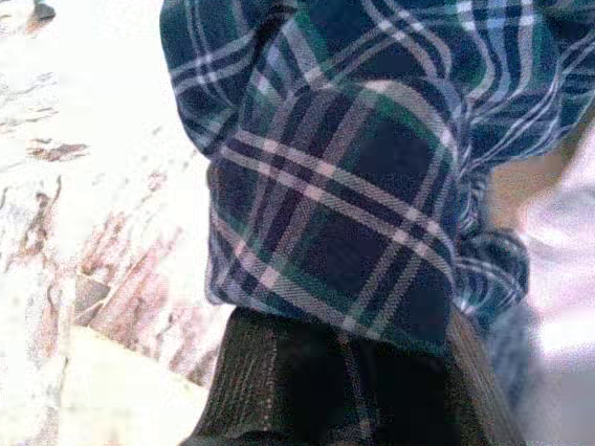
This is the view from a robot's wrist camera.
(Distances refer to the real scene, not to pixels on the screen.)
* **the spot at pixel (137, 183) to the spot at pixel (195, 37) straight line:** 110.7 cm
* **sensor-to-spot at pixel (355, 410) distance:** 5.6 cm
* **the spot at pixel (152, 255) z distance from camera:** 97.7 cm
